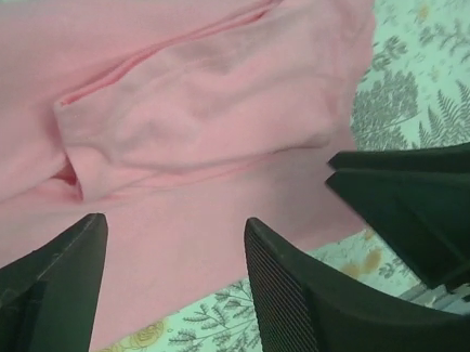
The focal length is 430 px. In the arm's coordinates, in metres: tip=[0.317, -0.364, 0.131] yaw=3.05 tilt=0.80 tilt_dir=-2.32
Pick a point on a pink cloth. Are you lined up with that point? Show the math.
Pink cloth: at (182, 112)
Going straight down, the gripper lands at: (78, 166)
Error right in the picture ≈ 0.064 m
Error up in the picture ≈ 0.026 m
Picture right, in the arm's axes = (cos(yaw), sin(yaw)) = (cos(3.05), sin(3.05)) = (-0.996, 0.091)
Picture up, in the arm's axes = (-sin(yaw), cos(yaw)) = (-0.091, -0.996)
Move = error right * picture right + error up * picture up = 0.064 * (-0.996, 0.091) + 0.026 * (-0.091, -0.996) = (-0.066, -0.020) m
Target = tip + move = (0.317, -0.364) + (-0.066, -0.020) = (0.251, -0.384) m
Length of the move = sqrt((-0.066)^2 + (-0.020)^2) = 0.069 m
Lined up (within 0.02 m)? 0.069 >= 0.02, so no
